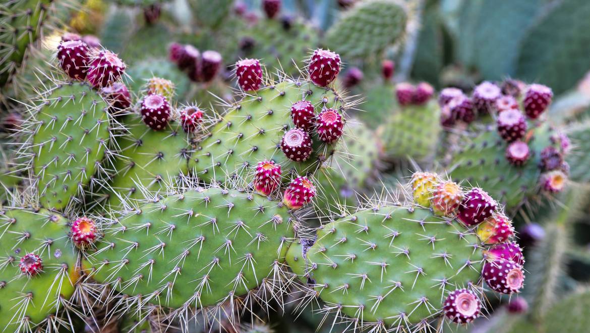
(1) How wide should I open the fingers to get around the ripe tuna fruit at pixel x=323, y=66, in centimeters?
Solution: 3.6 cm
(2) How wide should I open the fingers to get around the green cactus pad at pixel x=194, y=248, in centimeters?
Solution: 12.7 cm
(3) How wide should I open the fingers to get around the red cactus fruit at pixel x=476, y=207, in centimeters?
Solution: 3.3 cm
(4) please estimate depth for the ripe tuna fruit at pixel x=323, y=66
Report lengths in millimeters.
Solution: 735 mm
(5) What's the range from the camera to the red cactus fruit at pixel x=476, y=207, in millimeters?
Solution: 690 mm
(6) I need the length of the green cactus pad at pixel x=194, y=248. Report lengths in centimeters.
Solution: 22.6 cm
